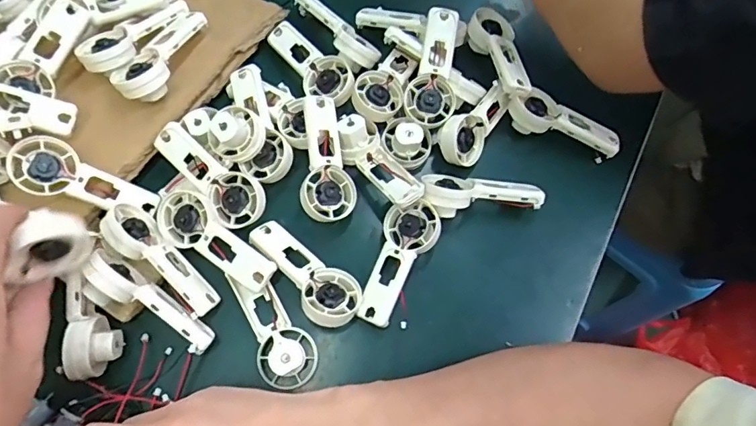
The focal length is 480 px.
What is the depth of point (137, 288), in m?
0.30
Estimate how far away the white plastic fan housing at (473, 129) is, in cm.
38.6
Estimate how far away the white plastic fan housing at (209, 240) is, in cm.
33.8
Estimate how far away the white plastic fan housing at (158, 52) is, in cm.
37.8
